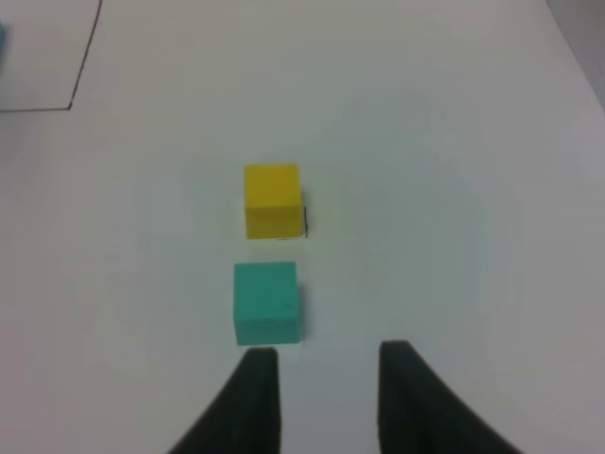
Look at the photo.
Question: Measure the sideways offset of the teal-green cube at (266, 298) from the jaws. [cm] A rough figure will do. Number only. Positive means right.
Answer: -2

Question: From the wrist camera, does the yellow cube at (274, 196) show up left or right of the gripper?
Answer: left

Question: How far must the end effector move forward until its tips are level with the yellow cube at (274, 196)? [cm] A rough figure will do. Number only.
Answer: 29

